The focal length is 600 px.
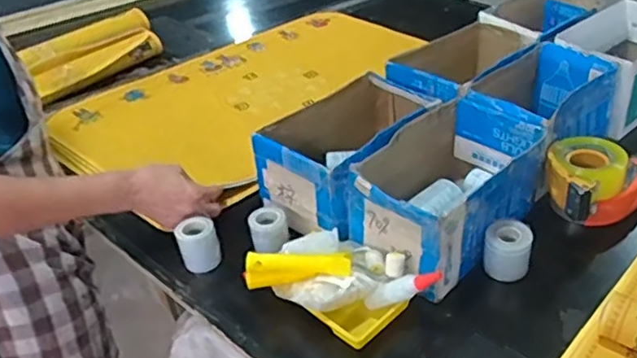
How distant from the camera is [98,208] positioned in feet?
2.88

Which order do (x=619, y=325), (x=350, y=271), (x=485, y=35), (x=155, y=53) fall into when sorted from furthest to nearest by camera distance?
(x=155, y=53) > (x=485, y=35) > (x=350, y=271) > (x=619, y=325)

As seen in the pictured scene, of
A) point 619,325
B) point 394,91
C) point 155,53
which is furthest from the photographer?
point 155,53

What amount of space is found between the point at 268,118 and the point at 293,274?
1.787 ft

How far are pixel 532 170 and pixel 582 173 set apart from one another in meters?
0.08

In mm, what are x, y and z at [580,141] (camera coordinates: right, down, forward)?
(427, -63, 914)

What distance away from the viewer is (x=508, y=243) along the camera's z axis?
0.80 m

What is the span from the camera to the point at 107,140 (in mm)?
1339

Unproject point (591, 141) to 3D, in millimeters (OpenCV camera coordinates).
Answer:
(444, -64, 911)

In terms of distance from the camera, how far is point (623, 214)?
870mm

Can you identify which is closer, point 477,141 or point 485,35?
point 477,141

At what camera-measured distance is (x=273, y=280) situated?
2.636 feet

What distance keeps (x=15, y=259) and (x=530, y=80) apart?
3.000 ft

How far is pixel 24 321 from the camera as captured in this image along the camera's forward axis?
965 mm

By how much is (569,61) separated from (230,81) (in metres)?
0.73

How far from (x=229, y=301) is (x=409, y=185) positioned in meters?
0.32

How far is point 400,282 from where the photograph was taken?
30.03 inches

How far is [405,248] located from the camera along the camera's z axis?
0.80 metres

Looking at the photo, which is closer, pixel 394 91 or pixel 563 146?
pixel 563 146

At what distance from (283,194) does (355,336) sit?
0.887 ft

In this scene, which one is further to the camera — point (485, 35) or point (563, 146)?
point (485, 35)

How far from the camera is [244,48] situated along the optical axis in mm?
1562

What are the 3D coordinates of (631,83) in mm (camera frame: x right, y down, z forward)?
(587, -184, 1036)
